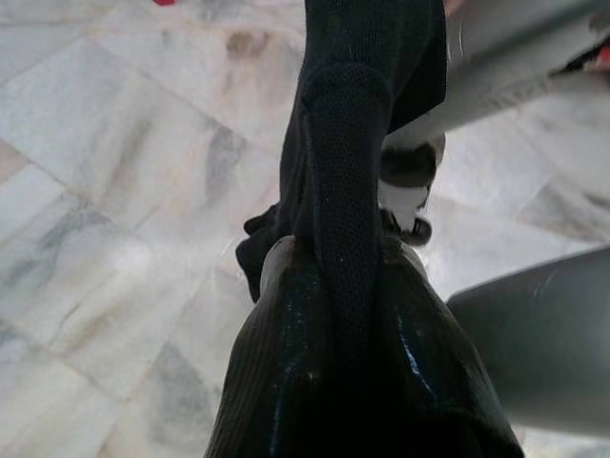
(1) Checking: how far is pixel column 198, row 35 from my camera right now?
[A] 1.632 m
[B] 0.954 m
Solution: B
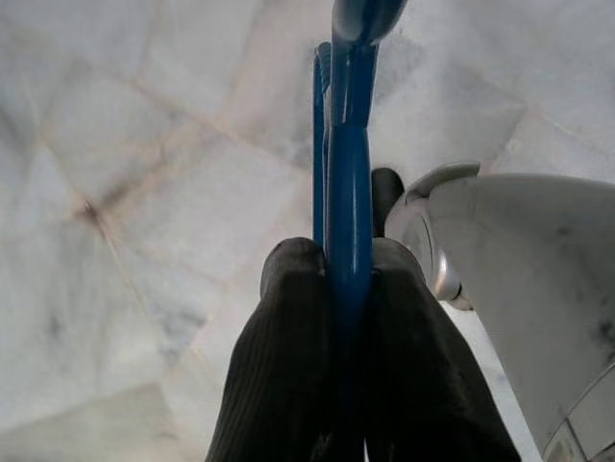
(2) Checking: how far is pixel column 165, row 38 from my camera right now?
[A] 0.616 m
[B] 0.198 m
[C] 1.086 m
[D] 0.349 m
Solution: A
